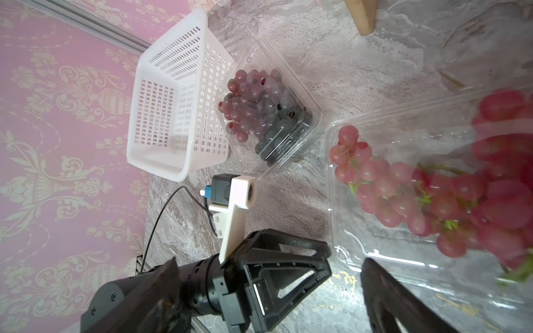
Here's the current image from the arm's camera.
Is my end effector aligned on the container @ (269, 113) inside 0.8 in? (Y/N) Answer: N
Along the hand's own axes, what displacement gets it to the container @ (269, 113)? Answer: right by 0.1 in, up by 1.3 in and forward by 7.1 in
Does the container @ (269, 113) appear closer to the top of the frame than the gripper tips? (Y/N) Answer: Y
